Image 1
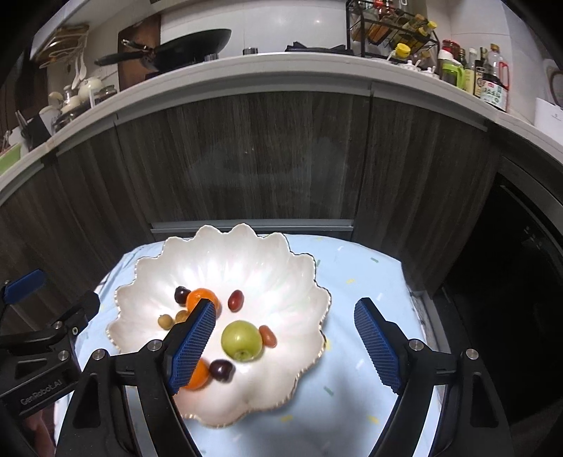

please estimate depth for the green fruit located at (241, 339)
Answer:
Around 8.5 inches.
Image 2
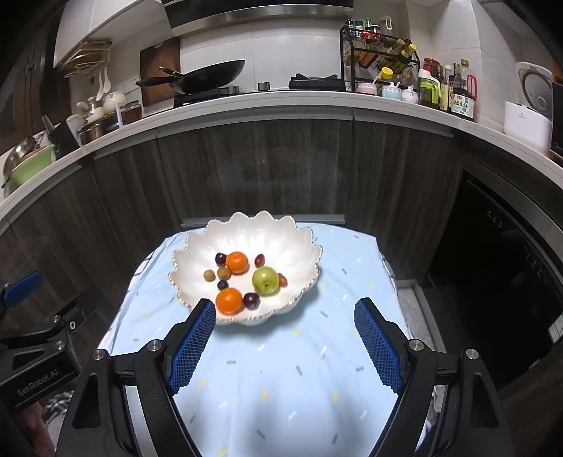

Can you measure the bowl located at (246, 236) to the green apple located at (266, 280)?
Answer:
That's roughly 6.2 inches.
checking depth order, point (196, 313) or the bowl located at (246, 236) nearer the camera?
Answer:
Point (196, 313) is closer.
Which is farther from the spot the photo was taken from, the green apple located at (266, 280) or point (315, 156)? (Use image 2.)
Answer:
Point (315, 156), it's more distant.
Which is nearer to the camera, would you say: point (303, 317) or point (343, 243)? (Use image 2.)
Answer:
It's point (303, 317).
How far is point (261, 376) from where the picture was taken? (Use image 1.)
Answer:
Somewhere near 8.5 inches.
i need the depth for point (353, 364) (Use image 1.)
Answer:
9.0 inches, roughly.
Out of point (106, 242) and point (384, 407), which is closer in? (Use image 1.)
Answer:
Point (384, 407) is in front.
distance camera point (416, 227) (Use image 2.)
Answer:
It's about 27.6 inches away.
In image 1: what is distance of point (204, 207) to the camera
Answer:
Looks like 20.5 inches.
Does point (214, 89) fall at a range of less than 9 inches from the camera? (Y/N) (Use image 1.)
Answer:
N
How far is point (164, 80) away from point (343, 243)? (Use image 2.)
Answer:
Around 30.2 inches, point to point.
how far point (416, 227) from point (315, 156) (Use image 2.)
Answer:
The distance is about 18.2 inches.
